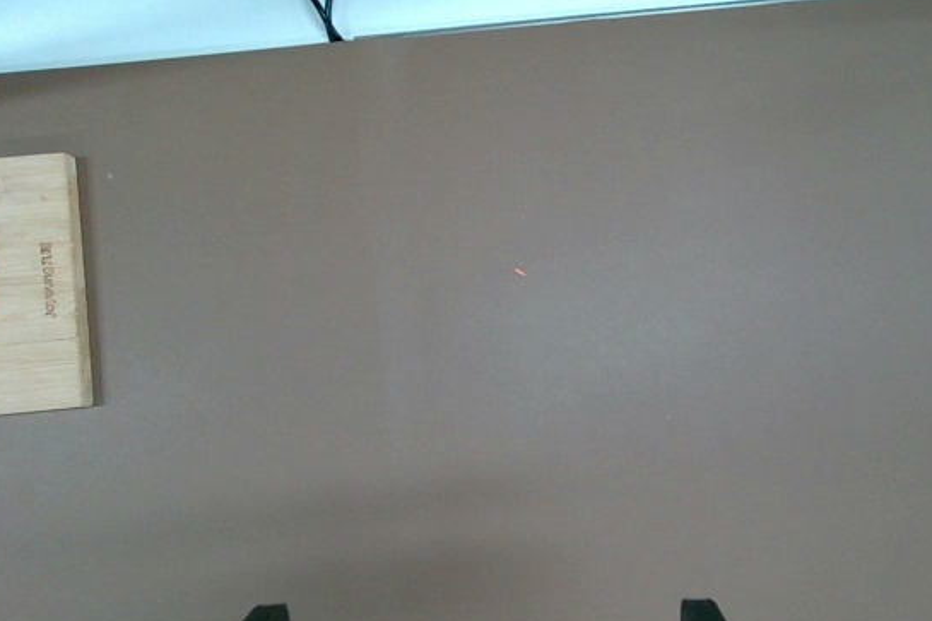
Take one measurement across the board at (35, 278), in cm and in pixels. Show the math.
True size ≈ 23.9 cm
Edges: (35, 156), (35, 411)
Size in pixels = 411 - 156 = 255 px
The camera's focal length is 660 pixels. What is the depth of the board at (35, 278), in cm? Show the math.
Depth = focal length * true size / size in pixels = 660 * 23.9 / 255 = 61.9 cm
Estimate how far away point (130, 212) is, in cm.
62.6
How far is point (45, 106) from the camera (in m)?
0.630
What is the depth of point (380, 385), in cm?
62.1
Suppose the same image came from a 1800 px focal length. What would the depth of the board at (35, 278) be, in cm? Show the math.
Depth = focal length * true size / size in pixels = 1800 * 23.9 / 255 = 168.7 cm
